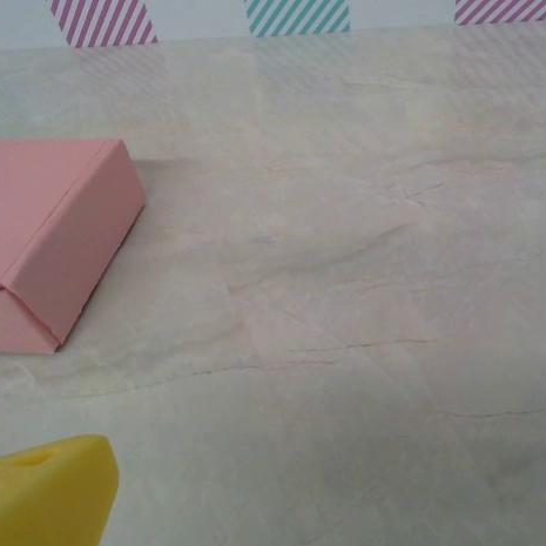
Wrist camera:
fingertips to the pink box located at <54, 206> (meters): 0.18
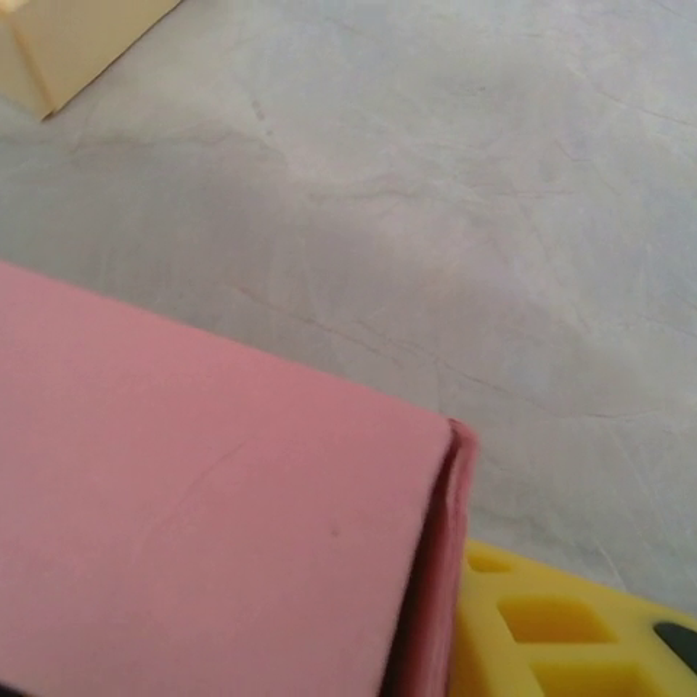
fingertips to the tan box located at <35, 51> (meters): 0.19
